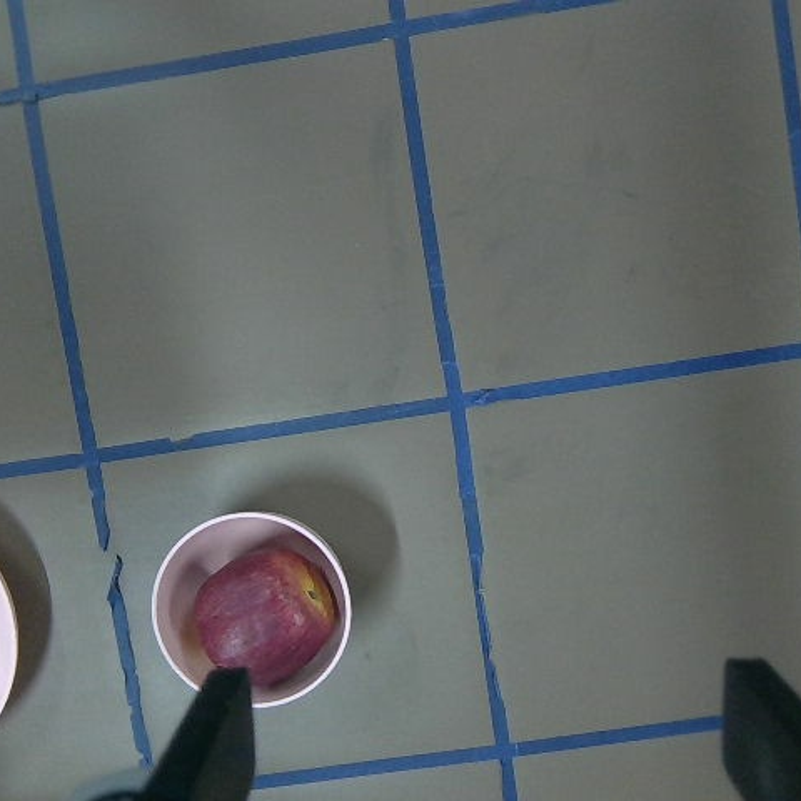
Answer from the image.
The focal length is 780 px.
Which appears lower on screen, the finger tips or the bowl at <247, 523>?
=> The finger tips are lower in the picture.
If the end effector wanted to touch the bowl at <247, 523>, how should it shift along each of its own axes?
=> The TCP reaches the bowl at <247, 523> after a tool-frame translation of 5.2 inches to the left, 2.3 inches down and 13.5 inches forward.
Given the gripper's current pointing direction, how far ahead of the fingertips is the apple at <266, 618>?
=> 11.6 inches from the fingertips.
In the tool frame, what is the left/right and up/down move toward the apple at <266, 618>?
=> In the gripper's frame, pointing the fingers straight at the apple at <266, 618> calls for a shift of 4.3 inches to the left and 4.1 inches down.
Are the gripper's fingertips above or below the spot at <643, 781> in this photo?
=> The gripper's fingertips appear above the spot at <643, 781> in the photo.
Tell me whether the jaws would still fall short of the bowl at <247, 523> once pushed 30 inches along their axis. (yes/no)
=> no
